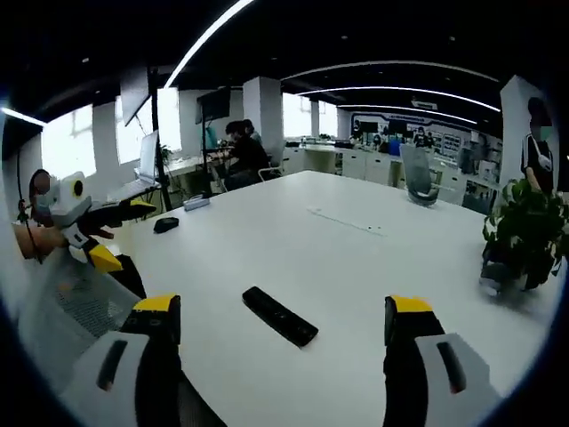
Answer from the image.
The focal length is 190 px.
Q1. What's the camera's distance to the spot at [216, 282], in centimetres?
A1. Maybe 36.6 cm.

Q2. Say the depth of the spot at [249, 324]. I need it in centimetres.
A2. Depth: 27.3 cm.

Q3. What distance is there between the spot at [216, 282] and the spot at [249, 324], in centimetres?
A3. I get 13.3 cm.

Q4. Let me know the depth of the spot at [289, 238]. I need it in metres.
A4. It's about 0.522 m away.

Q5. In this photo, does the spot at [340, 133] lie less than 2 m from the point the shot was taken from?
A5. no

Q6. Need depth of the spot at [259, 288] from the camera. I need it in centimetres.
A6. Depth: 33.5 cm.

